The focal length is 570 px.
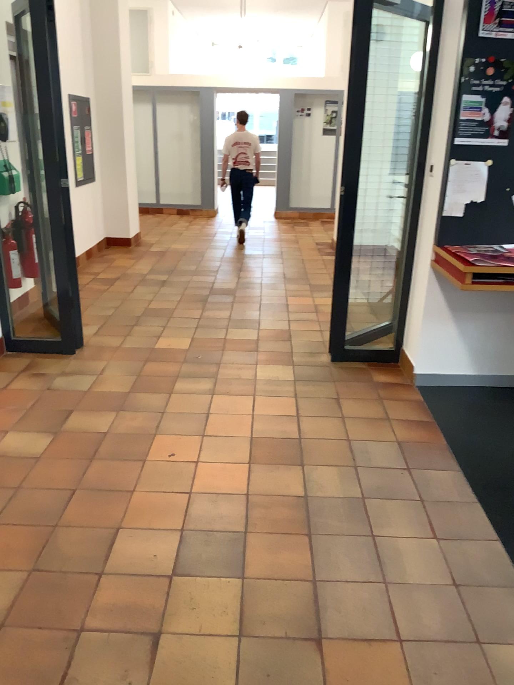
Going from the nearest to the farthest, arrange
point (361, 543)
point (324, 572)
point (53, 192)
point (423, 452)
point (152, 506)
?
point (324, 572) < point (361, 543) < point (152, 506) < point (423, 452) < point (53, 192)

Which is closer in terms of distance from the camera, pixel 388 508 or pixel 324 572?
pixel 324 572

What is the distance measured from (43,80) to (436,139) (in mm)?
2361

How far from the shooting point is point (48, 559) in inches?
82.3

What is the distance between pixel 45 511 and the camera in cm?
235

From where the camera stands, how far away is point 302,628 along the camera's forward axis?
6.00ft

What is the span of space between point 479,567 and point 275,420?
1.33m

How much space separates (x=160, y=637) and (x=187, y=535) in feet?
1.57

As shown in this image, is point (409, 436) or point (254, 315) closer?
point (409, 436)

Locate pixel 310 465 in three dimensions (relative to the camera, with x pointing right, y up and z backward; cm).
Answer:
(26, -62, -273)

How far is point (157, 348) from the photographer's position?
163 inches

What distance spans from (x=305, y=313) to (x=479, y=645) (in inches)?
134

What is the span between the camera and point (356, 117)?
11.5ft

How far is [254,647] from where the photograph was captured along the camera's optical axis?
5.77 ft

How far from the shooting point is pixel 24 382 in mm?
3553

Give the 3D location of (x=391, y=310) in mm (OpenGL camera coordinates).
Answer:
(1105, 201, -4680)

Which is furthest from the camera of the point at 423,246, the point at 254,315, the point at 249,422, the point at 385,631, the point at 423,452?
the point at 254,315

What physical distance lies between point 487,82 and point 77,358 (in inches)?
118

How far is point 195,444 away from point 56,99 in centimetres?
232

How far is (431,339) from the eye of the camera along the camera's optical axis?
3.56 m

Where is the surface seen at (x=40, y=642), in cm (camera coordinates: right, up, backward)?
(-66, -94, -176)

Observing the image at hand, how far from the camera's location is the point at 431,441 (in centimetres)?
297

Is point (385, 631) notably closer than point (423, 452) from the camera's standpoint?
Yes
